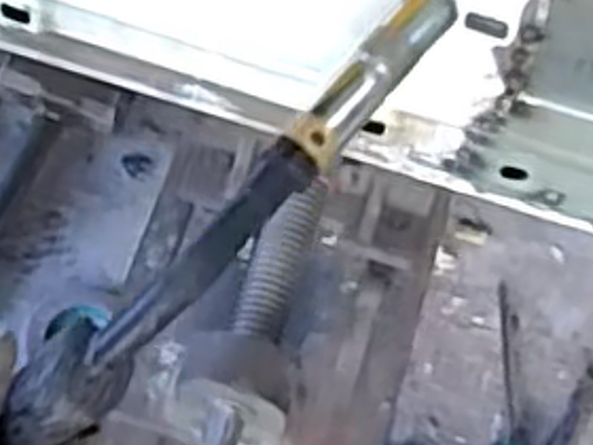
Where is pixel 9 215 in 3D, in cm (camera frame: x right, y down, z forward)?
(-23.4, -0.6, 100.5)

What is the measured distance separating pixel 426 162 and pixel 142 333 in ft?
0.699

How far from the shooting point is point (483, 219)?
1.037 metres

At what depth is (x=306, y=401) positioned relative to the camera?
0.691m

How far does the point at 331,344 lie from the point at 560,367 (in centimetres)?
32.9

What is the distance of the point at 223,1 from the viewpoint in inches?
23.08

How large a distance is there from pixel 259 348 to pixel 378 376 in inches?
4.27

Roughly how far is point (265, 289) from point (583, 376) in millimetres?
403

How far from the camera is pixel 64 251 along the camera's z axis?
996mm

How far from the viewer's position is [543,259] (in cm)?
102.0

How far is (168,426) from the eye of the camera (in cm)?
67.8

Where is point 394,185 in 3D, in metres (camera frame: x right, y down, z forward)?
(0.058, -0.022, 0.739)

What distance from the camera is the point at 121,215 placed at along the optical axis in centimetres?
102.1

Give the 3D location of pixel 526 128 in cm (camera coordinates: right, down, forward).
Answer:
(10.4, -4.3, 57.1)

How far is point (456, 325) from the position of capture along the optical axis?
39.41 inches

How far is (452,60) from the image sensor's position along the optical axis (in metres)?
0.564
